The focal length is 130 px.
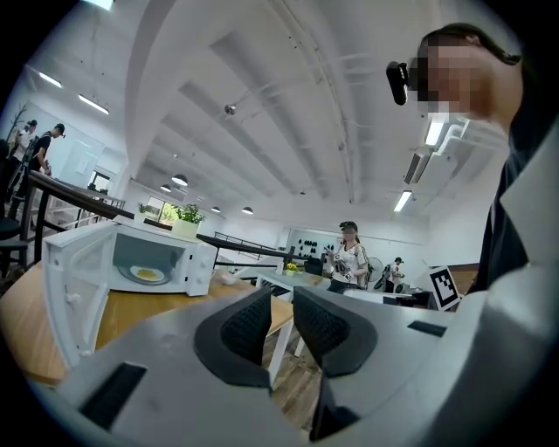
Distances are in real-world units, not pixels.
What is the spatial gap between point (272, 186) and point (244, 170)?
55.63 inches

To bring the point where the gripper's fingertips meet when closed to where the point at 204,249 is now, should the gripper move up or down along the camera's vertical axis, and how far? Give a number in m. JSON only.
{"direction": "down", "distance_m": 0.064}

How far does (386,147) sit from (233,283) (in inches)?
136.62

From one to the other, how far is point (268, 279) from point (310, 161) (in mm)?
3466

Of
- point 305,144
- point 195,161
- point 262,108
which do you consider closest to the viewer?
point 262,108

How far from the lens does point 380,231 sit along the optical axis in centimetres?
406.1

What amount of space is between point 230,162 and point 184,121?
2091 mm

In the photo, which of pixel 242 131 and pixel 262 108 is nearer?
pixel 262 108

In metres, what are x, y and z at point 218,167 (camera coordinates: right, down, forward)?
(-2.473, -2.210, 4.704)

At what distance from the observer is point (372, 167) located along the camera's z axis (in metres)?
2.82

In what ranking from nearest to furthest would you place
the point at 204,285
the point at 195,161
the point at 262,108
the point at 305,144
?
the point at 204,285 → the point at 262,108 → the point at 305,144 → the point at 195,161

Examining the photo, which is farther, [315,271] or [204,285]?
[315,271]

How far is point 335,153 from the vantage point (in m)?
2.99

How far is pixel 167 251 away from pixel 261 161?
4098mm

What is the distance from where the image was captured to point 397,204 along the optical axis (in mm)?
2915

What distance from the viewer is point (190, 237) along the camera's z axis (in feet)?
1.93

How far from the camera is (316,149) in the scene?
3097 millimetres

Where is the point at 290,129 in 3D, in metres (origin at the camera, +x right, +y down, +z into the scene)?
(0.207, -2.170, 2.686)

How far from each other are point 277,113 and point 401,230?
5204 mm

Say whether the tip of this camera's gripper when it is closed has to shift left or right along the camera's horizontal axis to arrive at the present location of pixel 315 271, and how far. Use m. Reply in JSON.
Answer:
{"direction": "right", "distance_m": 0.803}

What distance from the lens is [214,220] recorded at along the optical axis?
23.815 ft

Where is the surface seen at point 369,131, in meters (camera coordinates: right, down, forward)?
(1.688, -1.756, 1.942)

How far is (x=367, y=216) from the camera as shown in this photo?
4.43m

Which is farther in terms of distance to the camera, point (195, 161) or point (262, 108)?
point (195, 161)

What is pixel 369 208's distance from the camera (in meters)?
4.47

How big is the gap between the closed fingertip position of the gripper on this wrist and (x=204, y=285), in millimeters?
611

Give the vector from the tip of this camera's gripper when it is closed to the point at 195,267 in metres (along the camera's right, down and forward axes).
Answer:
(-0.383, 0.141, 0.390)
